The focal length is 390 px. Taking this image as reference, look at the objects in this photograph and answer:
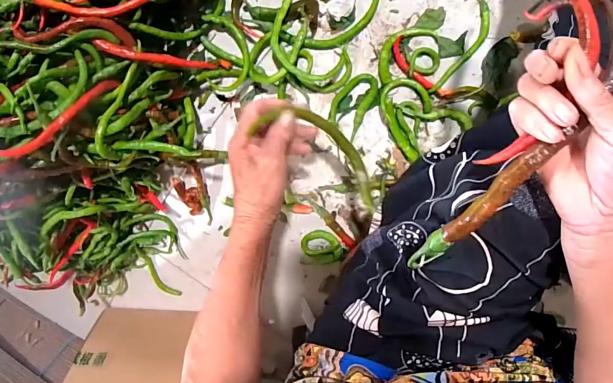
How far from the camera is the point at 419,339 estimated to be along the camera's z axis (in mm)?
286

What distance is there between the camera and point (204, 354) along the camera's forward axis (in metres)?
0.347

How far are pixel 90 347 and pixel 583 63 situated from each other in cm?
85.4

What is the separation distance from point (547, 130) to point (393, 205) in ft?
0.694

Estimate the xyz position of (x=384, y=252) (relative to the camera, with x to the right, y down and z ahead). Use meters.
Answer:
(0.067, 0.052, 0.326)

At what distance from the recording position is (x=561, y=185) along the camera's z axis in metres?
0.208

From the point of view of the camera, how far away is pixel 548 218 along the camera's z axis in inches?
9.44

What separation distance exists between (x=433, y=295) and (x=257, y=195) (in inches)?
7.56

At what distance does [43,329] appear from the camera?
80.5 centimetres

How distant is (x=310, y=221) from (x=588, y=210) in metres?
0.443

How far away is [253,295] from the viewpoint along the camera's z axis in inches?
15.24

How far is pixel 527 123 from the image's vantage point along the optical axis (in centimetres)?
20.4

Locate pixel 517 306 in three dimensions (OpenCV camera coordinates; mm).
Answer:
(175, 92, 280)

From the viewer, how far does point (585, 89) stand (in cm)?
16.9

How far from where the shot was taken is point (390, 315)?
295 millimetres

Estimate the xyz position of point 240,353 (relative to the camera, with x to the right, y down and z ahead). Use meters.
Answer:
(-0.068, 0.157, 0.357)

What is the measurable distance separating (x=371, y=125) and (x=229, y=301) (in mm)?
304
